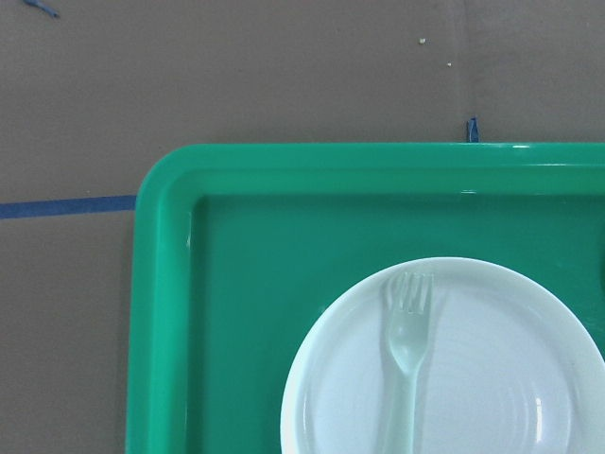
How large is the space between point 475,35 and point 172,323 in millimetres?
265

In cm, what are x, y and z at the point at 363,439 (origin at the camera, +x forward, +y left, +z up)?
(25.6, -3.5, -12.2)

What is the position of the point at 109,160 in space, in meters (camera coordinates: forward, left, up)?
(0.285, 0.126, 0.045)

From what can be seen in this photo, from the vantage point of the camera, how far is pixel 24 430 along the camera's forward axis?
274 mm

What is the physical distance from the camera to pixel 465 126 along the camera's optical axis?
0.284 meters

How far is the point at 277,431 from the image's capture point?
0.265 meters

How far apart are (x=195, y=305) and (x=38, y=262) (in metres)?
0.107

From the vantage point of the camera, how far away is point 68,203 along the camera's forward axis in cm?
28.4

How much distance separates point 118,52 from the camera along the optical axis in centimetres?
29.1

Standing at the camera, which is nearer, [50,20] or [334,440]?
[334,440]

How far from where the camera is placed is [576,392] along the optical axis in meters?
0.259

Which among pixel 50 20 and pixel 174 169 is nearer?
pixel 174 169

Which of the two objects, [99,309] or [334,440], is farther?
[99,309]

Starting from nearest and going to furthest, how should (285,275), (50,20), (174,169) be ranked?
(174,169)
(285,275)
(50,20)

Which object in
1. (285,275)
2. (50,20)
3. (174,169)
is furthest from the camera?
(50,20)

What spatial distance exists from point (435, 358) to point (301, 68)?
20.1 cm

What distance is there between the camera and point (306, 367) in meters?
0.252

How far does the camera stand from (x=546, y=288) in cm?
27.3

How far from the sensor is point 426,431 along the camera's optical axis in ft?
0.844

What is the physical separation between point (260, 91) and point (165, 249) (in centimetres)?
11.8

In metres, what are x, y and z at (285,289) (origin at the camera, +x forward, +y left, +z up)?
(0.272, 0.011, -0.037)

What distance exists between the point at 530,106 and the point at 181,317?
25.9 cm

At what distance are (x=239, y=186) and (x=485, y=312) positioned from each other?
16.7 centimetres
